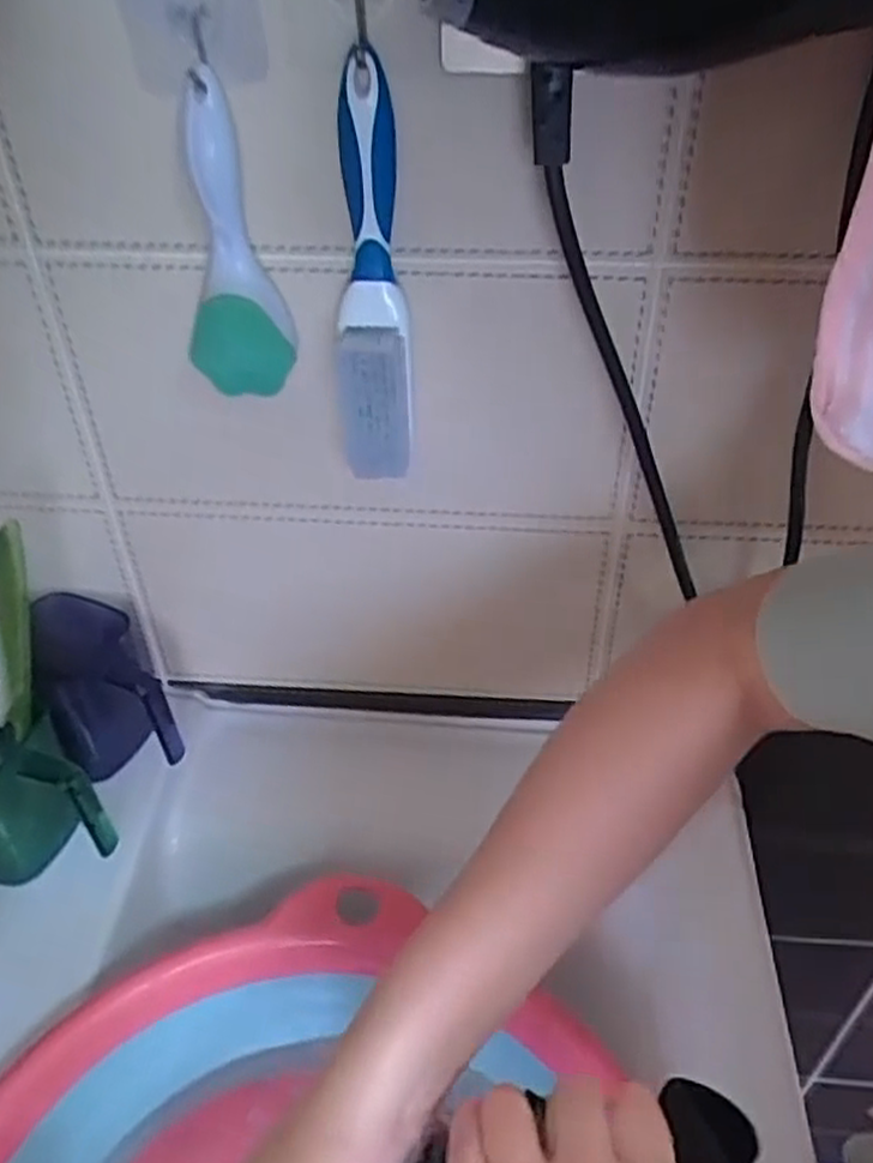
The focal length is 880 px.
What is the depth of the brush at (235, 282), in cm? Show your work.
Edges: (208, 64), (219, 391)
True span across the view ≈ 14.9 cm
Span in the image = sqrt((219 - 208)^2 + (391 - 64)^2) = 327 px
Depth = focal length * true span / span in the image = 880 * 14.9 / 327 = 40.1 cm
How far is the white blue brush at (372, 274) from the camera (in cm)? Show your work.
Edges: (372, 46), (370, 478)
True span across the view ≈ 19.8 cm
Span in the image = sqrt((372 - 370)^2 + (478 - 46)^2) = 432 px
Depth = focal length * true span / span in the image = 880 * 19.8 / 432 = 40.3 cm
